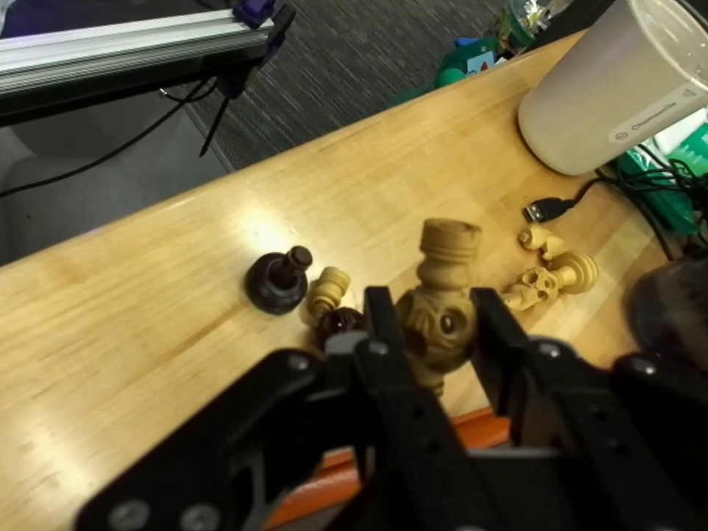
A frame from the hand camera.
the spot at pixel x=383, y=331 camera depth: 13.9 cm
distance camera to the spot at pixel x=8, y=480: 18.4 cm
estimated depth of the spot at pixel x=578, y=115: 40.0 cm
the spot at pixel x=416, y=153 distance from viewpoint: 37.1 cm
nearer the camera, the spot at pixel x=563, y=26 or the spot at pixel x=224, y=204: the spot at pixel x=224, y=204
